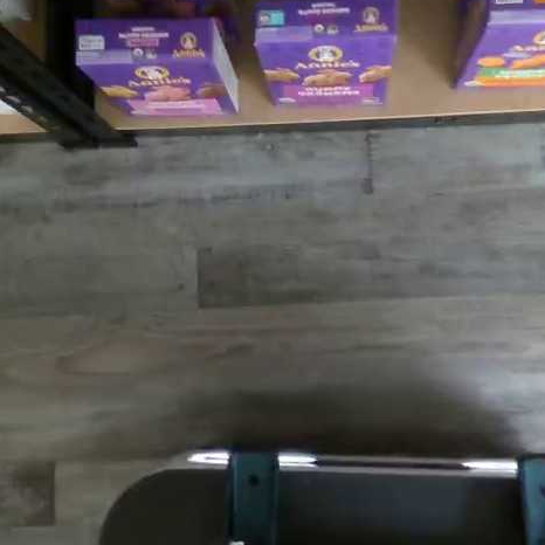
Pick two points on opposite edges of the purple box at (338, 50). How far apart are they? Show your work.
Actual size ≈ 13.8 cm
Edges: (257, 50), (394, 50)
Size in the image = 394 - 257 = 137 px
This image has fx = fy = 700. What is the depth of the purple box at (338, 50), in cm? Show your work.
Depth = focal length · actual size / size in the image = 700 · 13.8 / 137 = 70.5 cm
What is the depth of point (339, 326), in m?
0.930
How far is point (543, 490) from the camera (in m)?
0.560
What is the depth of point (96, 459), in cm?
94.5
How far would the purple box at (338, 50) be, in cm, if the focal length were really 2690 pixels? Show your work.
Depth = focal length · actual size / size in the image = 2690 · 13.8 / 137 = 271.0 cm
